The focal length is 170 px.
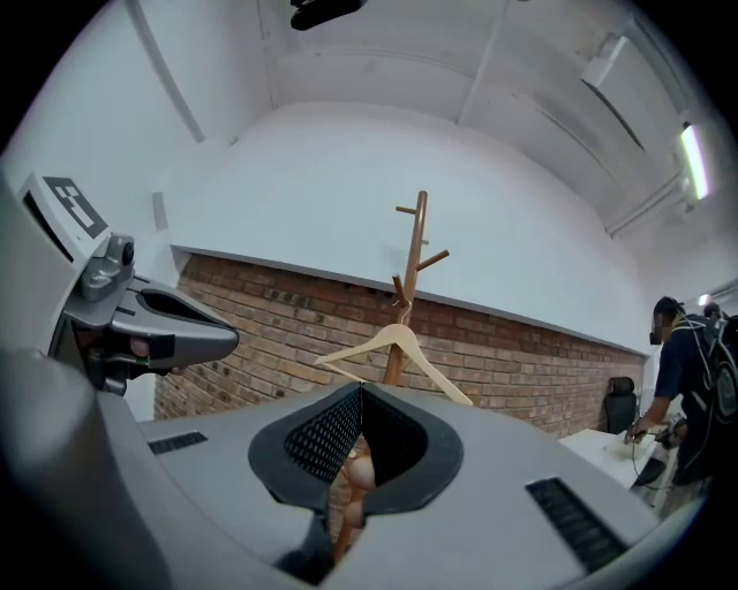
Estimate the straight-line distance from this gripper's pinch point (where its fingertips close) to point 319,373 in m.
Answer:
0.64

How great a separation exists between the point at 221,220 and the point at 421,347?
45.01 inches

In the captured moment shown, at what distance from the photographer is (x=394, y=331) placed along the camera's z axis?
401 millimetres

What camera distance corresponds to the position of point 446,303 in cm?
68.9

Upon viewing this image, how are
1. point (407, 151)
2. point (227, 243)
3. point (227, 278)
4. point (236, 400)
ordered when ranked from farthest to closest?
point (407, 151)
point (227, 278)
point (227, 243)
point (236, 400)

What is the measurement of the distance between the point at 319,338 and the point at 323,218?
509 mm

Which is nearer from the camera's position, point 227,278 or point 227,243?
point 227,243

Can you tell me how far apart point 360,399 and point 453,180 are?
1.11 meters

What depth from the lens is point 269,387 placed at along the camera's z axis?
2.037ft

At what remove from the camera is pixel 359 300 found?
0.76 metres

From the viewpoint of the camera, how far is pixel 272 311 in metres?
0.72

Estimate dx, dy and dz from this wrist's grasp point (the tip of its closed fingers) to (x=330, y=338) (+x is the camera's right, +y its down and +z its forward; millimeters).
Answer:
(-153, 129, 596)

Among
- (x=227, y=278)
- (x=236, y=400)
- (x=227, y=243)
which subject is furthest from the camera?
(x=227, y=278)

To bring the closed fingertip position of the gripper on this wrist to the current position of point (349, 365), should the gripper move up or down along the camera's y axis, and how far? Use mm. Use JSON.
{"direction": "down", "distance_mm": 235}

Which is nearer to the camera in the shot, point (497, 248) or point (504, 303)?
point (504, 303)

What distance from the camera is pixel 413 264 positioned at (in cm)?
45.7

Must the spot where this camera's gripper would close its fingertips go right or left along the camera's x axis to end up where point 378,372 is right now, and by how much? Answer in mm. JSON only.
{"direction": "right", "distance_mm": 46}

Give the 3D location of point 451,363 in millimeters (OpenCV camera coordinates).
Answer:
(356, 299, 683)

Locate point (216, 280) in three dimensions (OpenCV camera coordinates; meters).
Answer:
(-0.820, -0.075, 0.759)

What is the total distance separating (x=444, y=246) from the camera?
689 millimetres

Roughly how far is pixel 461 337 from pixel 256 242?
1.00 meters

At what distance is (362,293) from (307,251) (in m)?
0.29

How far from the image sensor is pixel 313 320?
722 mm

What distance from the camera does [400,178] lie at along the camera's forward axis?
78.8cm

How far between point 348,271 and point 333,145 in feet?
2.80

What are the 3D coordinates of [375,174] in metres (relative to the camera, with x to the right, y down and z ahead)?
(0.032, -0.612, 0.787)

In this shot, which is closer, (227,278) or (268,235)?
(268,235)
